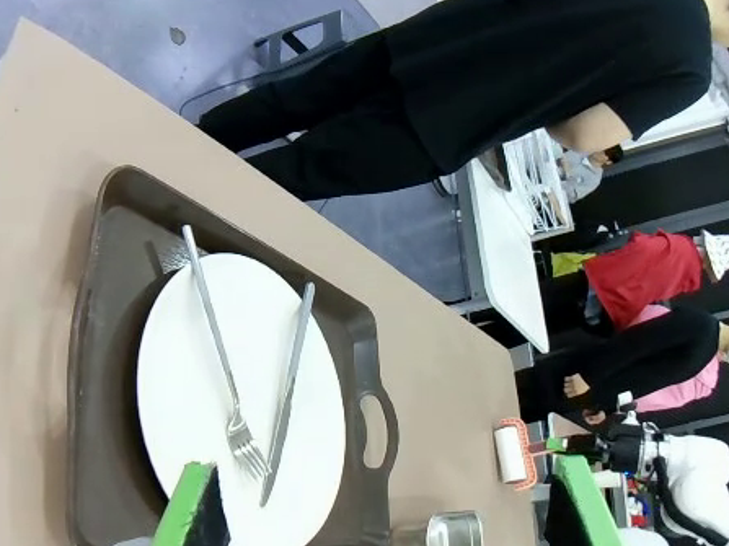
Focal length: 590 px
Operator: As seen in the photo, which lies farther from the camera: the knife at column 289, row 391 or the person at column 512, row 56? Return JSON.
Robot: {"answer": "person"}
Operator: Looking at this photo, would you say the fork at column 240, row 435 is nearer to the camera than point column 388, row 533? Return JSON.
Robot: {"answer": true}
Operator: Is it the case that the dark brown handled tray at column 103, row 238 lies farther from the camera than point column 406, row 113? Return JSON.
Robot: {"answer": false}
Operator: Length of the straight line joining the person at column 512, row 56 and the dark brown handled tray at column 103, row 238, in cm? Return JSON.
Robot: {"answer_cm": 79.6}
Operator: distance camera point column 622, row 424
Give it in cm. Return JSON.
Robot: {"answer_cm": 98.7}
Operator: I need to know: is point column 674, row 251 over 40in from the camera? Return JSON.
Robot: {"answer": true}
